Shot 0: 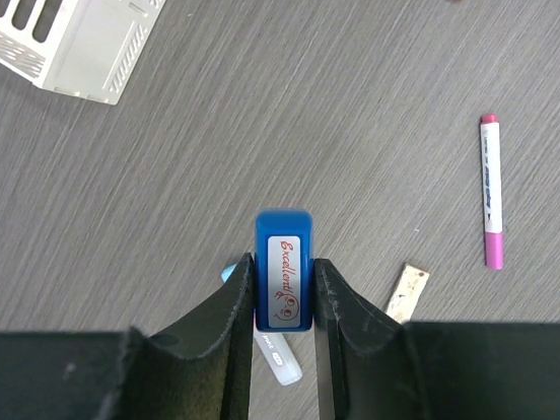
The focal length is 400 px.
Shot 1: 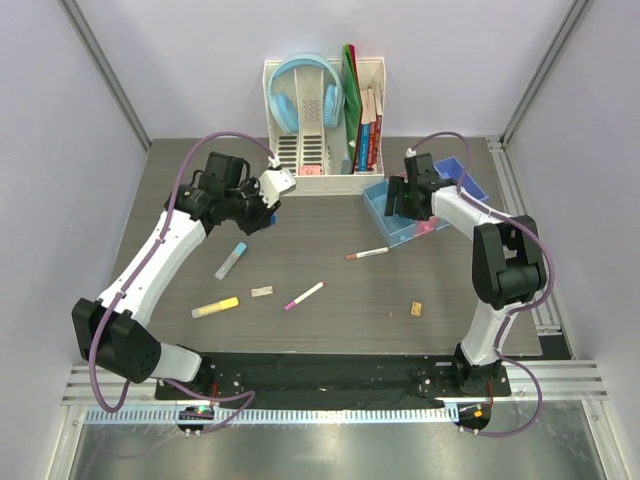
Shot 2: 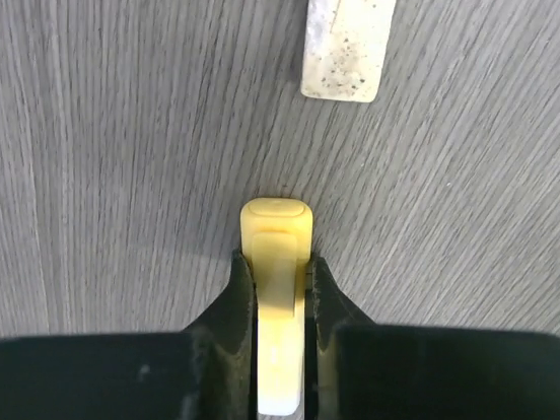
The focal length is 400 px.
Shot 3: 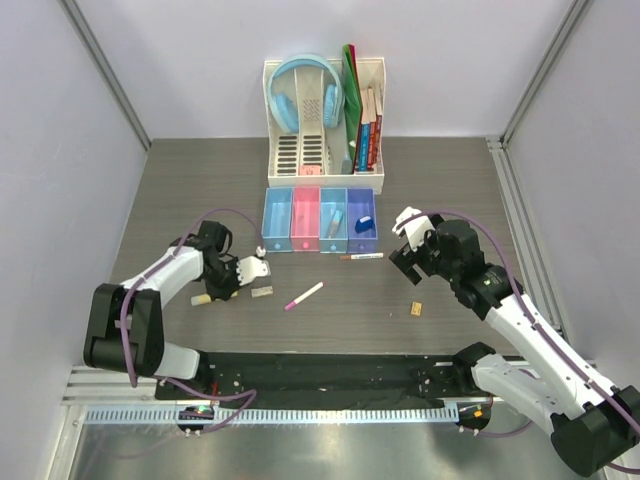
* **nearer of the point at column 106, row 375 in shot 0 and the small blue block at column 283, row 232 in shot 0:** The point at column 106, row 375 in shot 0.
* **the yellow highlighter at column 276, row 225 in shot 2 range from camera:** 12.5 cm.
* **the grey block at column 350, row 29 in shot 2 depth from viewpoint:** 9.6 cm.
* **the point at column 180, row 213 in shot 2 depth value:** 14.3 cm.
